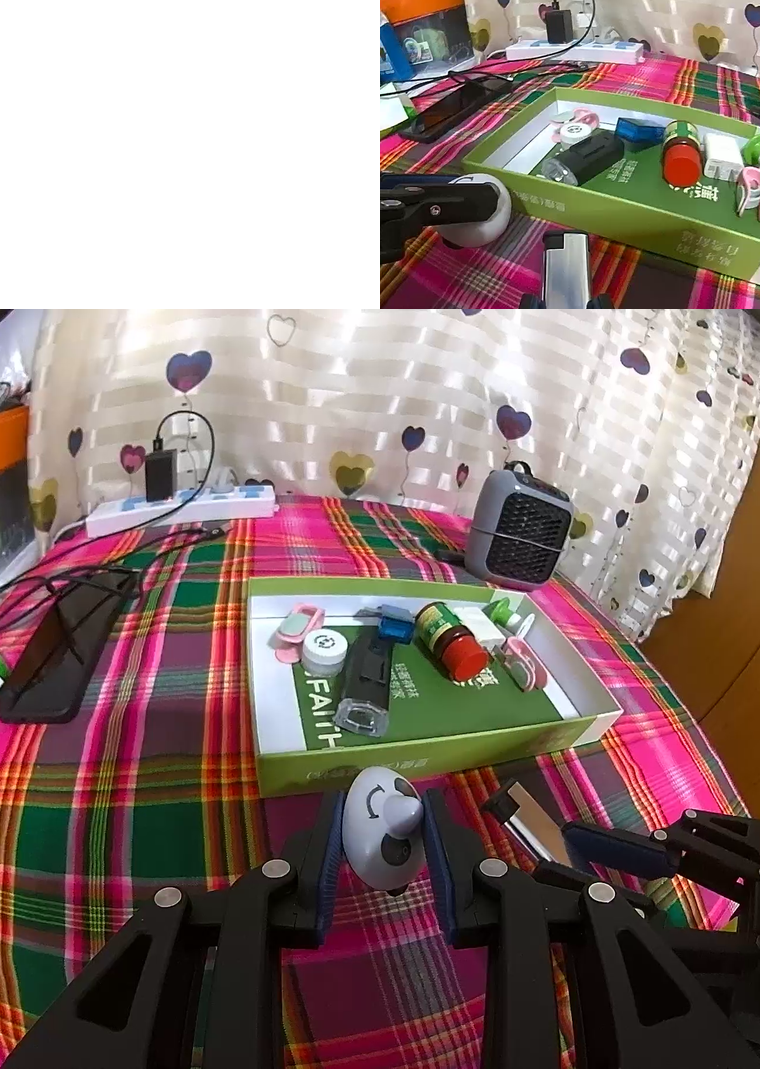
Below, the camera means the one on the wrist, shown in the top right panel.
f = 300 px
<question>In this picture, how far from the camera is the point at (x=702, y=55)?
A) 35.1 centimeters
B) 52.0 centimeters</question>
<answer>B</answer>
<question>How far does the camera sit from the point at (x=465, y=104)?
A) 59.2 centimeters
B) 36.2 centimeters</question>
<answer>B</answer>
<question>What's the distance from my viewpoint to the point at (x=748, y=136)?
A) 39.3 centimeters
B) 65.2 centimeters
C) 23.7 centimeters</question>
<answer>C</answer>
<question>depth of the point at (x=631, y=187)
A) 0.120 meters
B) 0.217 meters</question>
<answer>B</answer>
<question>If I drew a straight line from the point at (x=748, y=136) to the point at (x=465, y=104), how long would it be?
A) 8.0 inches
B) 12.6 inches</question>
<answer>B</answer>
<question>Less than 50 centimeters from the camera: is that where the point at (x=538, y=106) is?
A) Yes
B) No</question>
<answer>A</answer>
